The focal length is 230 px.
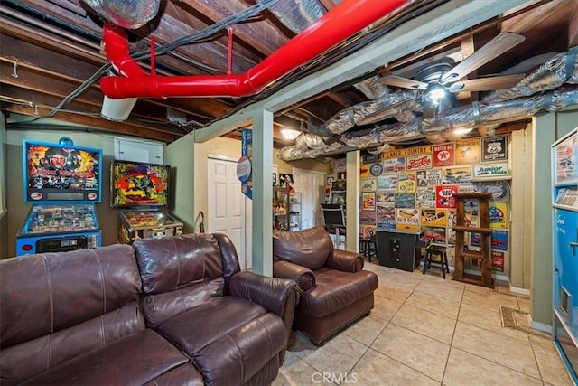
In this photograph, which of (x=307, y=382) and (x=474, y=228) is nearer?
(x=307, y=382)

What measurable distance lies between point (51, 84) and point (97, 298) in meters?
2.21

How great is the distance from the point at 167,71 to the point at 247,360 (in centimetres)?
239

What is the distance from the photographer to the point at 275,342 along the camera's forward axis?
1.51 meters

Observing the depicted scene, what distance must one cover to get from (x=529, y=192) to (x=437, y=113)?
194 cm

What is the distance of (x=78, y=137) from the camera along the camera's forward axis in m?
3.10

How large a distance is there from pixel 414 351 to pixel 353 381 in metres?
0.73

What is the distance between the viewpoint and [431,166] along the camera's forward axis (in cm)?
449

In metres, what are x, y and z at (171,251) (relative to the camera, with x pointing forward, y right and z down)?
(1.84, -0.96, 0.48)

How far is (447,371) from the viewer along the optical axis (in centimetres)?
180

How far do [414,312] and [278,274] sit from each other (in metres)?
1.75

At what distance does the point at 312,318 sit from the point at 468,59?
237 cm

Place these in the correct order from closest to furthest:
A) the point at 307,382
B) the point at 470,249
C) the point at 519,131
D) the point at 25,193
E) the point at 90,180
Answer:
the point at 307,382
the point at 25,193
the point at 90,180
the point at 519,131
the point at 470,249

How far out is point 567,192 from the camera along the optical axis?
1.94m

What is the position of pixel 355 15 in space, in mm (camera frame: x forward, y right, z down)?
(1012, 298, -795)

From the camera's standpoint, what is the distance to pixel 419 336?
2.24 metres

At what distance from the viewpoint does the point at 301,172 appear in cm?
571

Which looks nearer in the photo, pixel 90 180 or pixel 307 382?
pixel 307 382

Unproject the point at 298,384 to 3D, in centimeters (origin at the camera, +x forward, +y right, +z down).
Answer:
(167, 7, 142)

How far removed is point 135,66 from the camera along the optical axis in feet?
5.13

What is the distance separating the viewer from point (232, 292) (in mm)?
2012

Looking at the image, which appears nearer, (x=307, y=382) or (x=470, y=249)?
(x=307, y=382)

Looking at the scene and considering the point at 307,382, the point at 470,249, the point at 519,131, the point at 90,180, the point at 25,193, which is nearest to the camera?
the point at 307,382
